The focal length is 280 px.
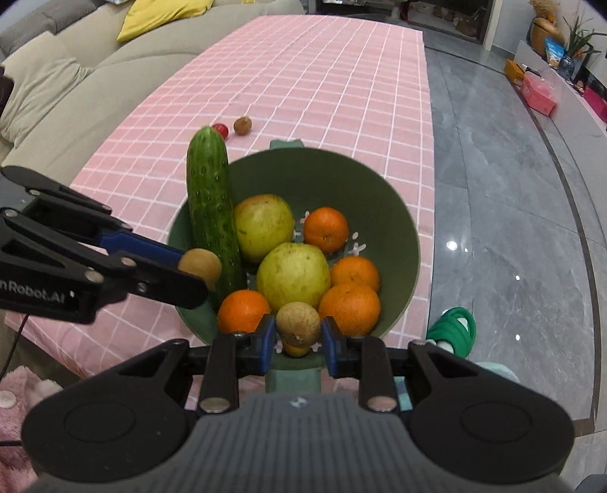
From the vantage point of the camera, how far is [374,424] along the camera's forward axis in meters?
0.047

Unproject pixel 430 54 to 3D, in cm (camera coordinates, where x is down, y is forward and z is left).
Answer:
(-141.7, 146.7, -92.6)

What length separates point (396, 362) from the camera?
0.089 meters

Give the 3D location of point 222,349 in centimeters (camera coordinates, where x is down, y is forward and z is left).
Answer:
(3.0, 8.6, 2.5)

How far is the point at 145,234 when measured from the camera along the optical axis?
1.030ft

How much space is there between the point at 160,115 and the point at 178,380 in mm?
535

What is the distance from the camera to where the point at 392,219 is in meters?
0.231

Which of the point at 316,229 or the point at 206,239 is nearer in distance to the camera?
the point at 206,239

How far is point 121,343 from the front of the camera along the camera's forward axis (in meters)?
0.249

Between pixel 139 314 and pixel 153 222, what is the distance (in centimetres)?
12.1

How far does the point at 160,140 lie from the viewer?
406 mm

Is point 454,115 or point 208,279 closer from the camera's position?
point 208,279

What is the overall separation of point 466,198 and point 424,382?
95.7 centimetres

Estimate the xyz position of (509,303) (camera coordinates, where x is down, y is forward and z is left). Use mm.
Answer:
(138, 644, -602)

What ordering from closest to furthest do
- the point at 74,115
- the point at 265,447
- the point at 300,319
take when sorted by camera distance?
the point at 265,447
the point at 300,319
the point at 74,115

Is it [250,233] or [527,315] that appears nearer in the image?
[250,233]

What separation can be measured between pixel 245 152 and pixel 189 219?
17.9 cm

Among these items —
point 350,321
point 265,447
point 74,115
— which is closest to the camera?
point 265,447

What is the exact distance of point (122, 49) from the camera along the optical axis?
796 millimetres

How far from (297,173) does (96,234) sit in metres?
0.189

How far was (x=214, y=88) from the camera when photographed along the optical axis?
480 millimetres

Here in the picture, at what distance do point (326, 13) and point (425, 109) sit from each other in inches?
95.02

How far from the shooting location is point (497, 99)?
1178 millimetres
